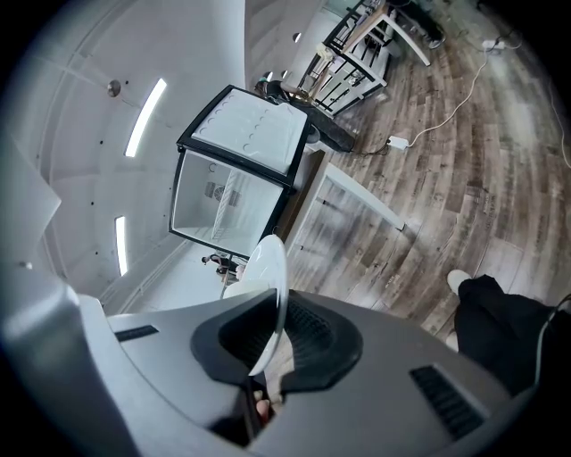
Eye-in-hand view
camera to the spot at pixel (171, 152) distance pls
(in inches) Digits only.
135.7
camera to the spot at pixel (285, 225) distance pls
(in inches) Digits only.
20.2
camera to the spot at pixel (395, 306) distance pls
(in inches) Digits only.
23.4
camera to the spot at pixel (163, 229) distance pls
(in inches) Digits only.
168.4
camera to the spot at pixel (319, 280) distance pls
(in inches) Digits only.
51.5
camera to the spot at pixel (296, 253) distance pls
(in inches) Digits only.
77.4
